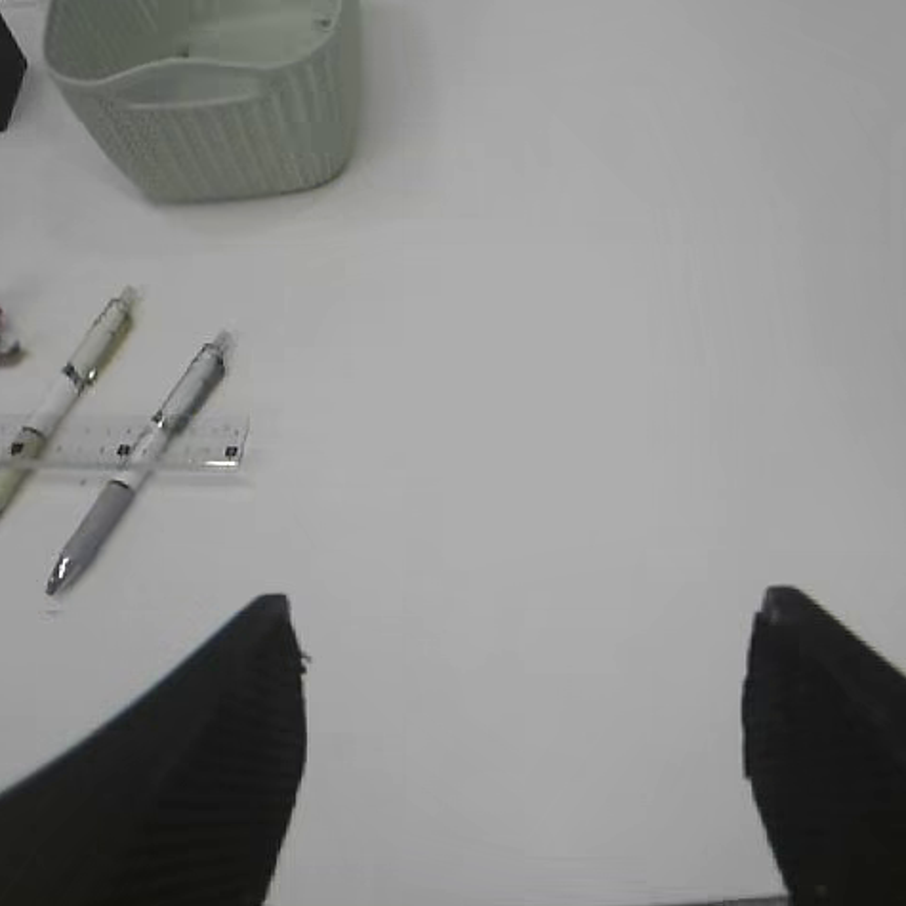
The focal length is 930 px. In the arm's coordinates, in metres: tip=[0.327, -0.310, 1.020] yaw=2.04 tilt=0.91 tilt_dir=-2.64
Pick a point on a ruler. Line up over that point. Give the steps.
Ruler: pixel (88, 449)
Spot straight below the gripper: (534, 811)
Offset right in the picture ≈ -0.202 m
Offset up in the picture ≈ 0.159 m
Picture right, in the arm's axes = (cos(yaw), sin(yaw)) = (cos(2.04), sin(2.04)) = (-0.452, 0.892)
Picture up, in the arm's axes = (-sin(yaw), cos(yaw)) = (-0.892, -0.452)
Move = offset right × picture right + offset up × picture up = -0.202 × (-0.452, 0.892) + 0.159 × (-0.892, -0.452) = (-0.051, -0.252) m
Goal = tip + move = (0.327, -0.310) + (-0.051, -0.252) = (0.276, -0.562) m
Length of the move = √((-0.051)² + (-0.252)²) = 0.257 m
Lined up to begin with (within 0.02 m)? 0.257 ≥ 0.02, so no
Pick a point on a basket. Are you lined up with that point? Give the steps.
Basket: pixel (210, 86)
Spot straight below the gripper: (534, 811)
Offset right in the picture ≈ -0.154 m
Offset up in the picture ≈ 0.333 m
Picture right, in the arm's axes = (cos(yaw), sin(yaw)) = (cos(2.04), sin(2.04)) = (-0.452, 0.892)
Picture up, in the arm's axes = (-sin(yaw), cos(yaw)) = (-0.892, -0.452)
Move = offset right × picture right + offset up × picture up = -0.154 × (-0.452, 0.892) + 0.333 × (-0.892, -0.452) = (-0.227, -0.288) m
Goal = tip + move = (0.327, -0.310) + (-0.227, -0.288) = (0.100, -0.598) m
Length of the move = √((-0.227)² + (-0.288)²) = 0.367 m
Lined up (within 0.02 m)? 0.367 ≥ 0.02, so no
